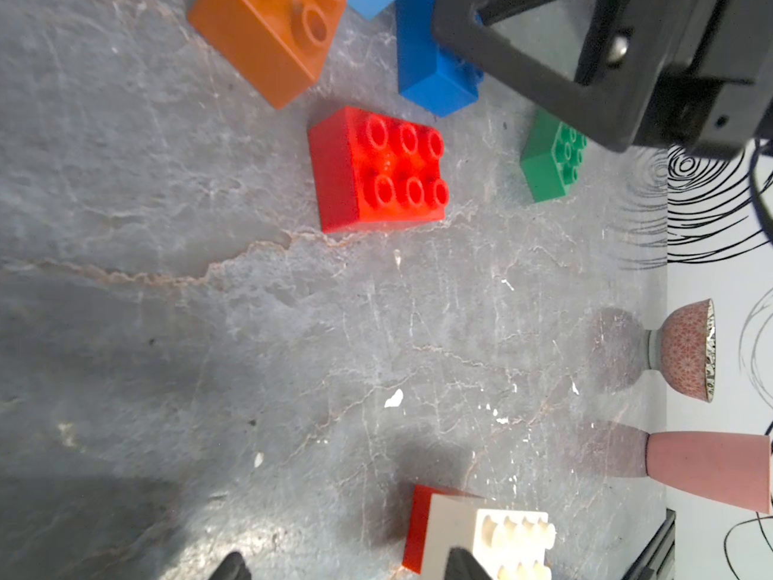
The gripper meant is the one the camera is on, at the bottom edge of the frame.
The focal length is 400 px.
Which way, and how far, should the hand shift sideways to be centered on the white brick at 501,545 (inches)? No need to be exact.
Answer:
2 in right
Moving forward 2 in along where it's aimed, does the hand stay short of the white brick at 501,545?
Answer:
no
